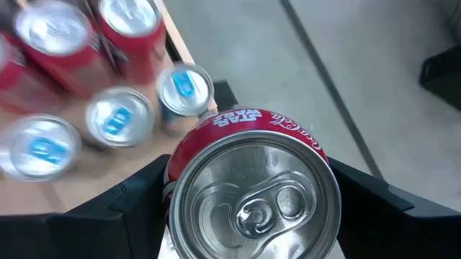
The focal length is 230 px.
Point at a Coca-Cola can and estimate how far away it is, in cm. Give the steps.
Position in the image: (55, 31)
Edge pixels: (40, 64), (94, 30)
Span in the image = √((94 − 40)² + (64 − 30)²) = 64 px
Actual span ≈ 5.8 cm
Distance from the camera = focal length × actual span ÷ span in the image = 230 × 5.8 ÷ 64 = 20.8 cm
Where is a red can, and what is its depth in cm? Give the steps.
Position in the image: (133, 29)
Edge pixels: (109, 42), (164, 42)
Span in the image = 164 − 109 = 55 px
Actual span ≈ 5.5 cm
Distance from the camera = focal length × actual span ÷ span in the image = 230 × 5.5 ÷ 55 = 23.0 cm
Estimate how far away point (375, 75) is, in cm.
176.1
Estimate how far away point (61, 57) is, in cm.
21.3
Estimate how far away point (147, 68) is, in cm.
28.4
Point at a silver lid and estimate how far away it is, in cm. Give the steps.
Position in the image: (119, 108)
Edge pixels: (86, 116), (153, 116)
Span in the image = 153 − 86 = 67 px
Actual span ≈ 5.5 cm
Distance from the camera = focal length × actual span ÷ span in the image = 230 × 5.5 ÷ 67 = 18.9 cm
